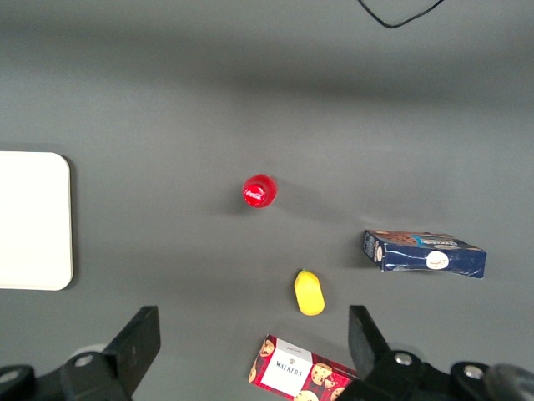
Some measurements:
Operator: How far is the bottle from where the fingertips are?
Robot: ~12.7 inches
